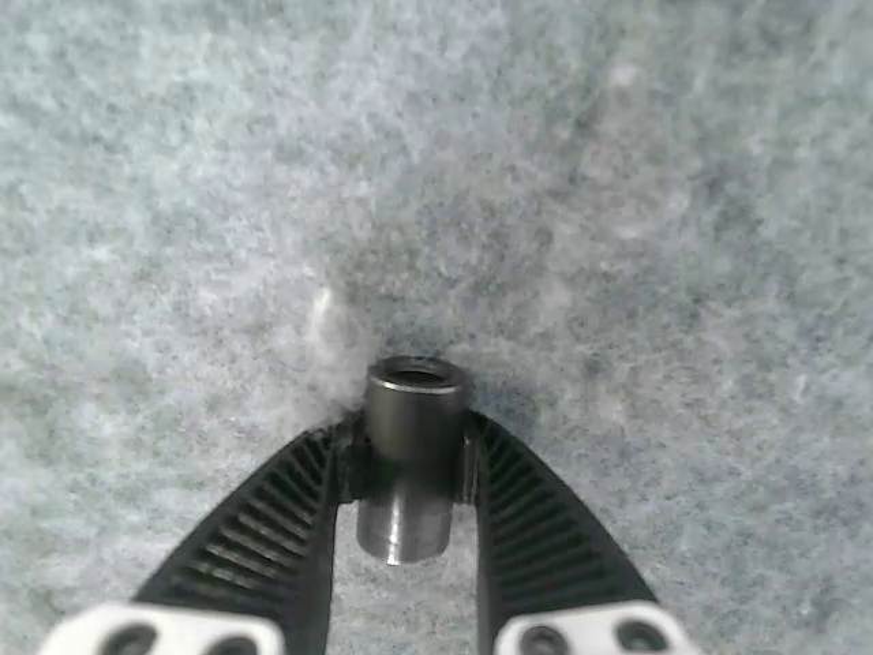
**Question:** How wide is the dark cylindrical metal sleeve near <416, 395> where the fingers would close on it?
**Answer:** 1.5 cm

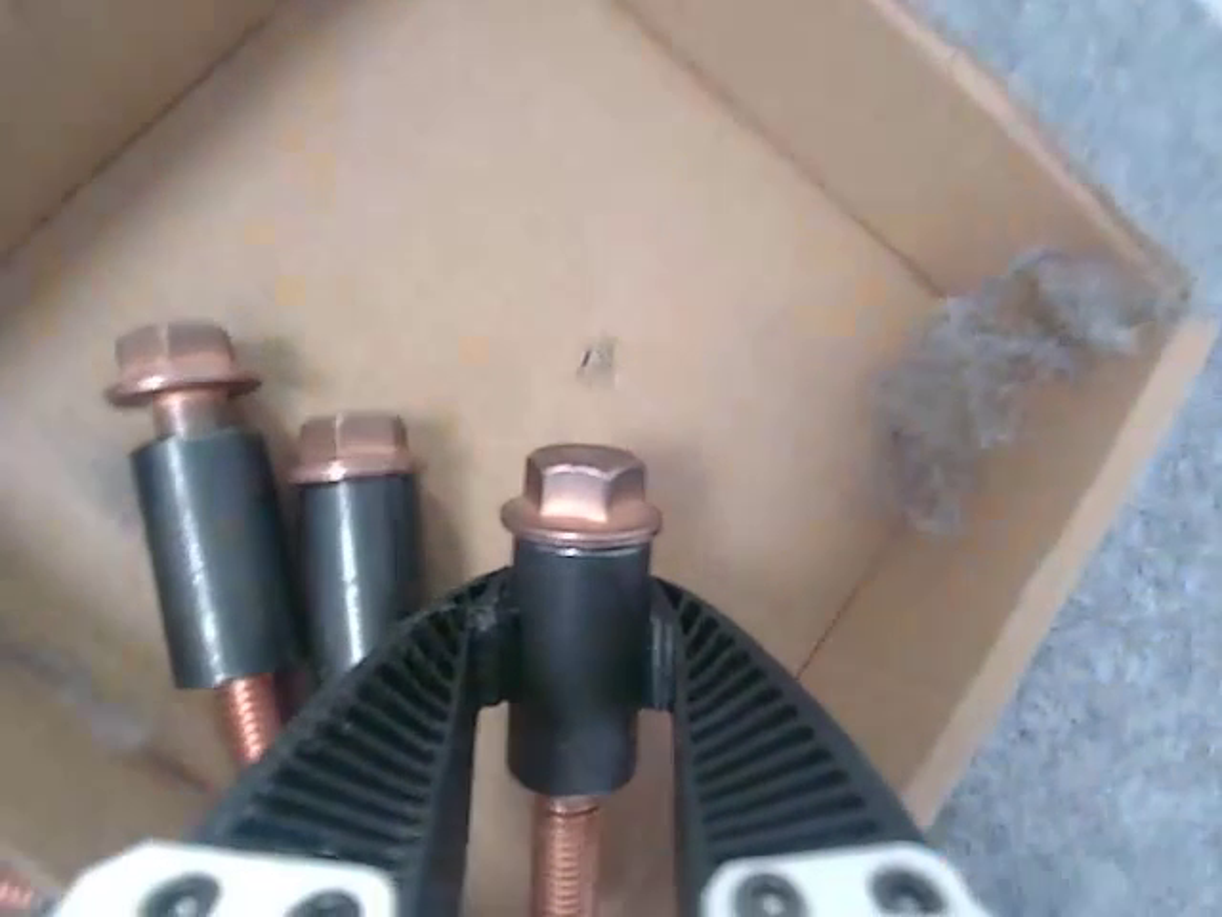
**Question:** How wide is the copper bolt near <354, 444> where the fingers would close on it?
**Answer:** 1.4 cm

